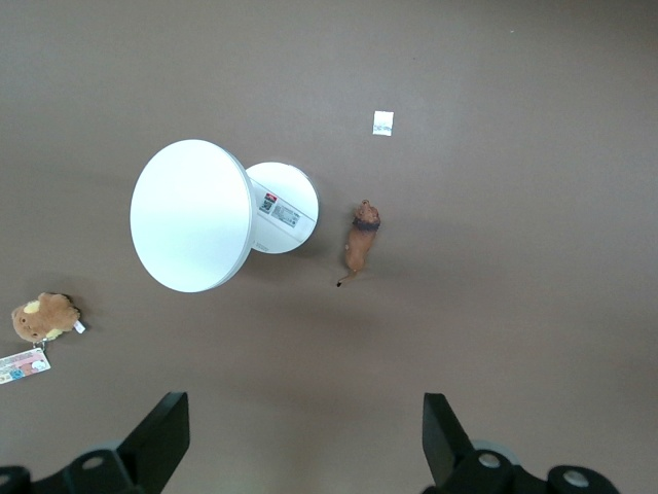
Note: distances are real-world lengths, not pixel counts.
| pixel (160, 89) distance from pixel (179, 104) | 3 cm |
| spatial distance pixel (331, 300) to pixel (394, 34) | 36 cm |
| pixel (394, 34) z distance from camera | 50 cm |
| pixel (331, 300) depth from viewpoint | 57 cm |
| nearer the camera, pixel (601, 395) or pixel (384, 15) | pixel (384, 15) |
